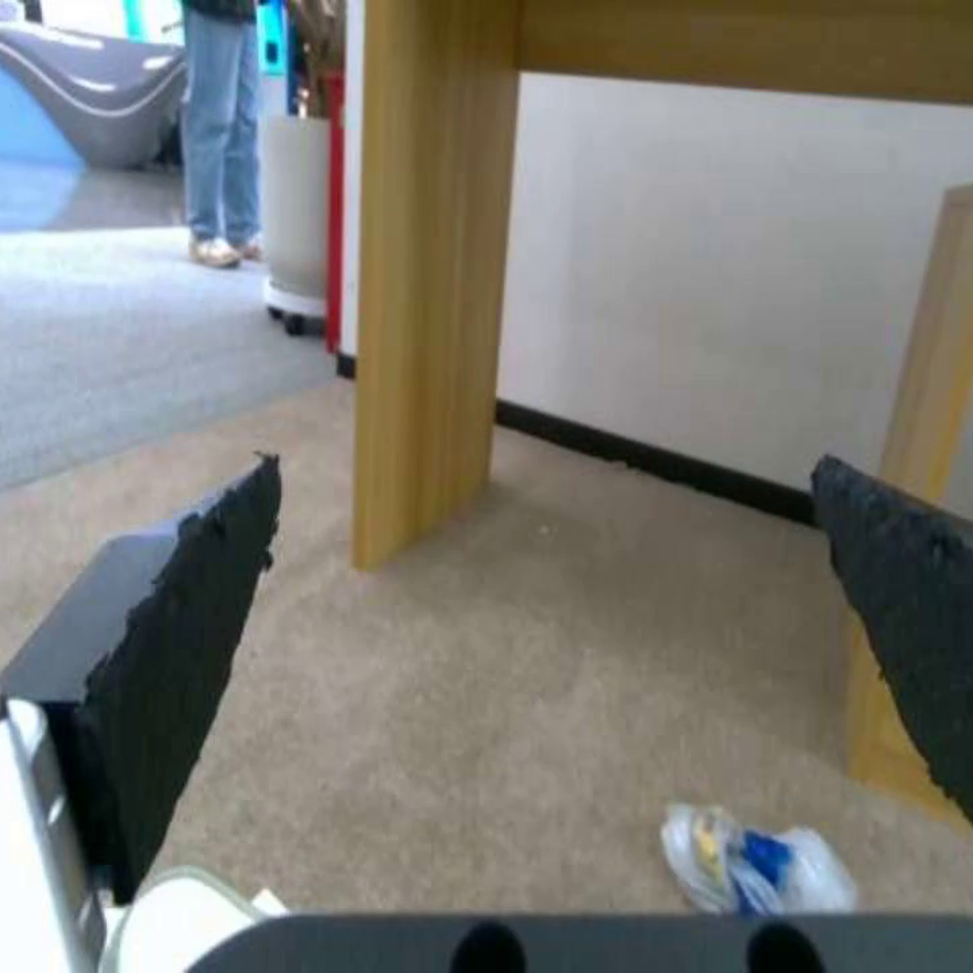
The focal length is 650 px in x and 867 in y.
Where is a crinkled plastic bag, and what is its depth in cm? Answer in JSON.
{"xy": [727, 866], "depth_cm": 53.8}
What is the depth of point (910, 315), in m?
1.12
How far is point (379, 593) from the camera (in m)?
0.90
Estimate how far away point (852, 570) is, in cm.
11.3
